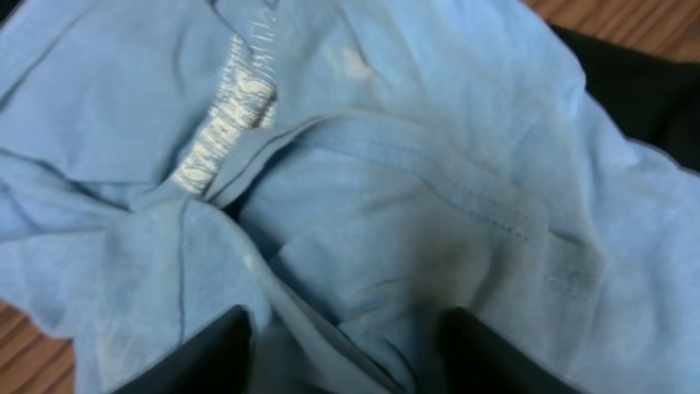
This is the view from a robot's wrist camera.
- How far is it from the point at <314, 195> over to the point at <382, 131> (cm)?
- 3.3 centimeters
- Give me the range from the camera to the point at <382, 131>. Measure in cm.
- 12.7 centimeters
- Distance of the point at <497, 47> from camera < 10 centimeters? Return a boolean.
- false
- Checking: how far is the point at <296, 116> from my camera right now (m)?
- 0.135 meters
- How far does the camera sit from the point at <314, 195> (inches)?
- 5.0 inches
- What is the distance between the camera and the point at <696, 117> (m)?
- 0.128 meters
